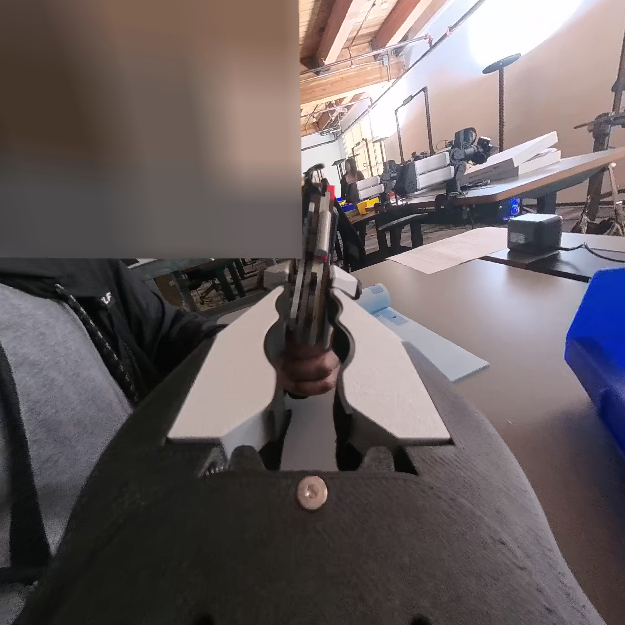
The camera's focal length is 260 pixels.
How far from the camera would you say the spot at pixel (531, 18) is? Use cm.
307.6
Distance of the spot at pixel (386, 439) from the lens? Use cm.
6.5
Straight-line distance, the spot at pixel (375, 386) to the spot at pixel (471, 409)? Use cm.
2.6
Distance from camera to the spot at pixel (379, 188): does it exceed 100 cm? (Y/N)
Y.
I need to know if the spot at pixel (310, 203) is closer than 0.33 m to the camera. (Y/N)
Y.
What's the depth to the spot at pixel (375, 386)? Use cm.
7.8
